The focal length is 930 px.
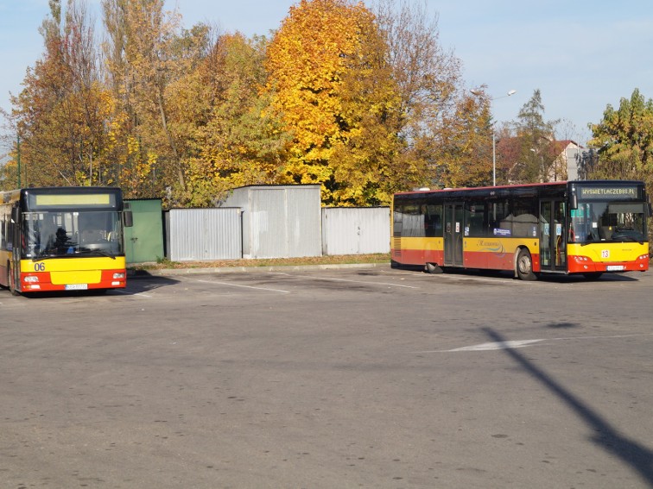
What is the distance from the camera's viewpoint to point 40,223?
925 inches

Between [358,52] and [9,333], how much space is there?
112ft

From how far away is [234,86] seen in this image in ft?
148

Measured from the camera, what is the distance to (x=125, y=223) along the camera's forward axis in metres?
24.1

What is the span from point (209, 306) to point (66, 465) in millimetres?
13737

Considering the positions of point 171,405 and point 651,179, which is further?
point 651,179

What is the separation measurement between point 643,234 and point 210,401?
20.5 metres

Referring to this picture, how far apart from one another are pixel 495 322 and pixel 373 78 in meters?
30.7

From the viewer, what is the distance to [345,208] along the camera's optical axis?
45.1 metres

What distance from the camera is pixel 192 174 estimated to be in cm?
4619

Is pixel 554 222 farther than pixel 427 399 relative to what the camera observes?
Yes

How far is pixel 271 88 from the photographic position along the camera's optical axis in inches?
2027

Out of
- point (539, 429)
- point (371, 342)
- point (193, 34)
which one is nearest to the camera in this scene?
point (539, 429)

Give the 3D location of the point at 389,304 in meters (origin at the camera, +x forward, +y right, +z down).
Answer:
(20.32, 1.36, 1.30)

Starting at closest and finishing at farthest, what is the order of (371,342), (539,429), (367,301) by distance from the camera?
(539,429), (371,342), (367,301)

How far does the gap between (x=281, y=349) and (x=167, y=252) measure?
1148 inches

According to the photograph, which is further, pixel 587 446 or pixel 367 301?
pixel 367 301

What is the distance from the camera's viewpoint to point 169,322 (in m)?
17.1

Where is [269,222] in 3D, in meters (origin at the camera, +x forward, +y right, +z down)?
(42.03, -2.59, -1.01)

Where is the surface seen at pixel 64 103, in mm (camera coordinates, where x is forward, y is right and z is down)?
(42763, -12074, -6525)

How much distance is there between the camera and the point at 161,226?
3987 centimetres

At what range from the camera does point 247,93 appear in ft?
153

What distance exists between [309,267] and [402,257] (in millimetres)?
4259
